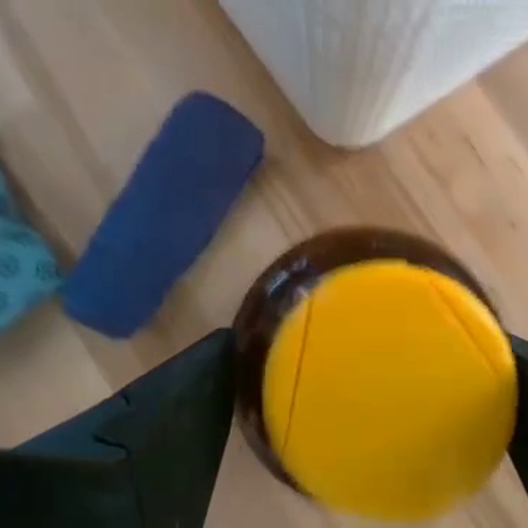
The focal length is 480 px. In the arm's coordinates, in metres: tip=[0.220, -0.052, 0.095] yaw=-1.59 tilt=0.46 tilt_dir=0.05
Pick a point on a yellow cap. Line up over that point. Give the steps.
Yellow cap: at (386, 368)
Where the gripper would land: (367, 346)
Gap right in the picture ≈ 0.002 m
Gap up in the picture ≈ -0.003 m
Picture right, in the arm's axes = (cos(yaw), sin(yaw)) = (cos(-1.59), sin(-1.59)) = (-0.019, -1.000)
Picture up, in the arm's axes = (-sin(yaw), cos(yaw)) = (1.000, -0.019)
Move = gap right * picture right + gap up * picture up = 0.002 * (-0.019, -1.000) + (-0.003) * (1.000, -0.019) = (-0.003, -0.002) m
Target = tip + move = (0.220, -0.052) + (-0.003, -0.002) = (0.217, -0.054) m
Distance to move = sqrt((-0.003)^2 + (-0.002)^2) = 0.004 m
Lined up before moving (within 0.02 m)? 0.004 < 0.02, so yes
